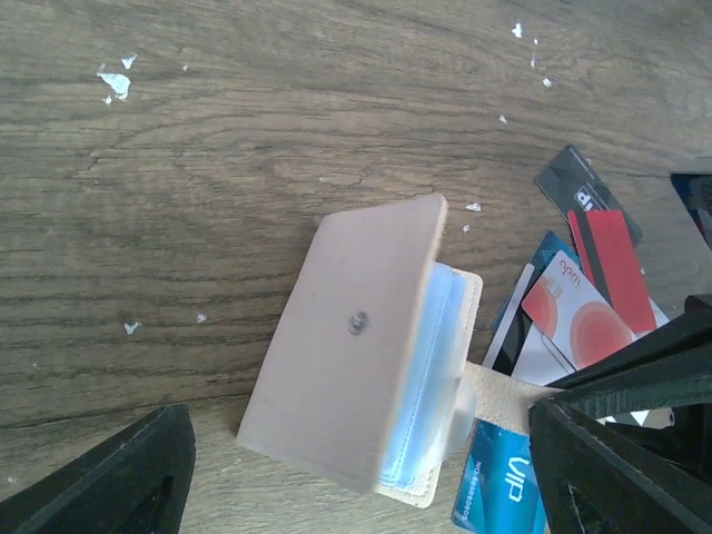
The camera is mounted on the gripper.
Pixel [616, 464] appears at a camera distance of 65 millimeters.
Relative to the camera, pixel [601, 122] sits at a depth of 330 millimeters.
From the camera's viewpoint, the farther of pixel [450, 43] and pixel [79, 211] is pixel [450, 43].
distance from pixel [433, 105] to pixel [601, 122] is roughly 152 millimeters
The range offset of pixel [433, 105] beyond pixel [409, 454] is 101 millimeters.
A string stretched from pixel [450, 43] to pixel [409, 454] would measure 258 millimeters.
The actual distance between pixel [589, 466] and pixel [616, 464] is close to 8 millimeters.
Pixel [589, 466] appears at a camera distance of 72 millimeters.
